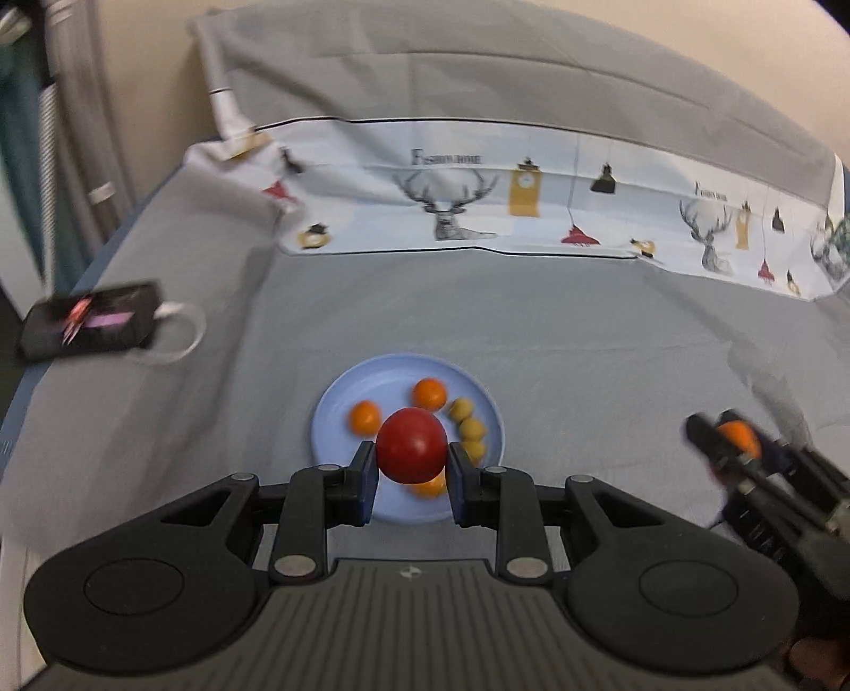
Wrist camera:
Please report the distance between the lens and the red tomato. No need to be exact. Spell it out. fourteen centimetres
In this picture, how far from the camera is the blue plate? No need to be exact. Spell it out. forty-five centimetres
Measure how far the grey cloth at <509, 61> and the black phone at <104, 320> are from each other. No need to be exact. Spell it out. sixty-eight centimetres
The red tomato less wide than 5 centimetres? yes
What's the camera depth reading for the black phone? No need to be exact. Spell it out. twenty-seven centimetres
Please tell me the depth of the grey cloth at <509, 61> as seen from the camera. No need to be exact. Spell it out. fifty-two centimetres
